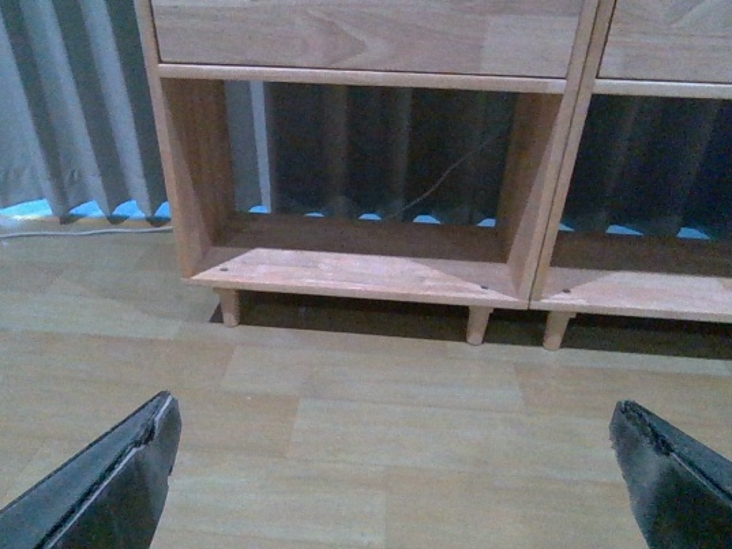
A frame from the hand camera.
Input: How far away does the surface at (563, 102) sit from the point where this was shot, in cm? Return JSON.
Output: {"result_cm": 76.2}
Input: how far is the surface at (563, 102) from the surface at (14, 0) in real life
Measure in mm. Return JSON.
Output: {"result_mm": 1089}
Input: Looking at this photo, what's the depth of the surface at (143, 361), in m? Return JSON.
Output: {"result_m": 0.903}
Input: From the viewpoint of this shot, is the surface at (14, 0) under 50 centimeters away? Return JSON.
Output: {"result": false}
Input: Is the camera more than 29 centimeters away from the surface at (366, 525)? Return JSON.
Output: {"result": true}
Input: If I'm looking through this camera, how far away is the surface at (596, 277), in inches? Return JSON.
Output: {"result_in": 40.0}
